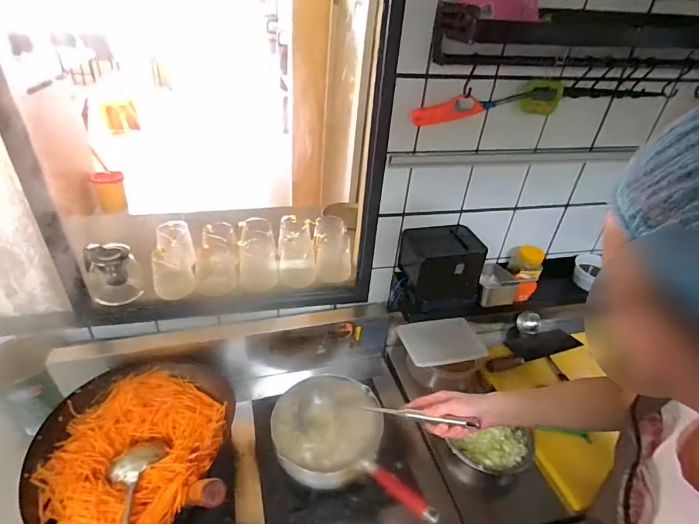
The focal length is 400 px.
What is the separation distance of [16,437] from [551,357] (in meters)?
1.219

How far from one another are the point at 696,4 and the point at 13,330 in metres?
1.510

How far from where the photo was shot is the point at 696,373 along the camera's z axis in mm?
273

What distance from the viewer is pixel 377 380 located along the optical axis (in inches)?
39.53

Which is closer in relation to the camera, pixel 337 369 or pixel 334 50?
pixel 337 369

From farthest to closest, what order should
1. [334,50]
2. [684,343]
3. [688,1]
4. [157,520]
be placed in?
[334,50]
[688,1]
[157,520]
[684,343]

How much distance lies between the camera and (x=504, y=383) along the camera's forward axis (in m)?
1.002

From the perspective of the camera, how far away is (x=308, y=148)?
211.0 cm

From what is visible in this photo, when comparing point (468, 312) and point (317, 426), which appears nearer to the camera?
point (317, 426)

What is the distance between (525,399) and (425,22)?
679 millimetres

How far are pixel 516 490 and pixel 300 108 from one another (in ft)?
6.110

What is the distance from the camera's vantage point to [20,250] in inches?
30.13

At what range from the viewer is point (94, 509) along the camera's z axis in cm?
61.1

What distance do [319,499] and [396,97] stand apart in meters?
0.779

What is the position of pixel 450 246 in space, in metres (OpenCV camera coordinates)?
(0.226, -0.035, 0.910)

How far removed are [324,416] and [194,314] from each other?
0.440 metres

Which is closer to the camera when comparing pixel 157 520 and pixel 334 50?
pixel 157 520

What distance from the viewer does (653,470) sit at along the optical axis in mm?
437

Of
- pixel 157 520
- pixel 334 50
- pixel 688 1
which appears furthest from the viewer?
pixel 334 50

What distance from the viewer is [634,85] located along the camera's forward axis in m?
0.838

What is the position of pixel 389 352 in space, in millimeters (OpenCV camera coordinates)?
(104, 243, 1071)

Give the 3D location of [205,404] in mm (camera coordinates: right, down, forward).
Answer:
(-288, 285, 777)

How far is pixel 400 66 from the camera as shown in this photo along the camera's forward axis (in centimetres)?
75.6
